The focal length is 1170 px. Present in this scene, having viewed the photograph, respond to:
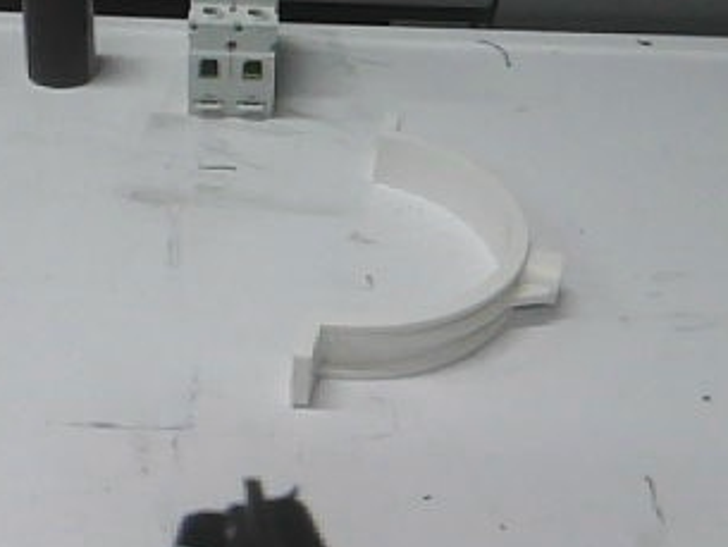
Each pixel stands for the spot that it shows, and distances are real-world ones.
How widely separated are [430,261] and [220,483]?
0.430 feet

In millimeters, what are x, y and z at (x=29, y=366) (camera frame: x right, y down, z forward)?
(-101, 28, 347)

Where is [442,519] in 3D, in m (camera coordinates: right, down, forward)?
(0.021, 0.065, 0.317)

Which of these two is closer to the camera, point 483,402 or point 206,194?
point 483,402

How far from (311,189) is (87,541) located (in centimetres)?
18.6

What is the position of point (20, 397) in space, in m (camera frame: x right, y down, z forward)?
(-0.101, 0.037, 0.336)

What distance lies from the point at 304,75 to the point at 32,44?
0.119 metres

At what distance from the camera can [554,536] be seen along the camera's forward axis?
12.49 inches

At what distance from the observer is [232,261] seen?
403 millimetres

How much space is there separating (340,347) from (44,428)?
91 mm

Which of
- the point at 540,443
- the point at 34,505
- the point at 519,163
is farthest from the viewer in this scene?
the point at 519,163

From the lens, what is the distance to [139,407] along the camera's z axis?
33.9 cm

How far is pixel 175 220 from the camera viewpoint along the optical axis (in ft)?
1.377

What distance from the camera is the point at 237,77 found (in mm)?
470

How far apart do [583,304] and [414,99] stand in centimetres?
14.4

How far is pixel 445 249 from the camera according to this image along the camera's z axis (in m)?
0.422

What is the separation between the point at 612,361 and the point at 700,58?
0.773 feet

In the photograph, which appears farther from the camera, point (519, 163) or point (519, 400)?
point (519, 163)

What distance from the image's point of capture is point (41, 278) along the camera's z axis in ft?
1.261

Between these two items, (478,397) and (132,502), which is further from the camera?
(478,397)

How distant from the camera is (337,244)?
0.418 meters

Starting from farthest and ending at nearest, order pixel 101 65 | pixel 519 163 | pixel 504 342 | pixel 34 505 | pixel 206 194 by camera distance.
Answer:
pixel 101 65 > pixel 519 163 > pixel 206 194 > pixel 504 342 > pixel 34 505

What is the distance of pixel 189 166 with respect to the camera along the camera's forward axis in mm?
450
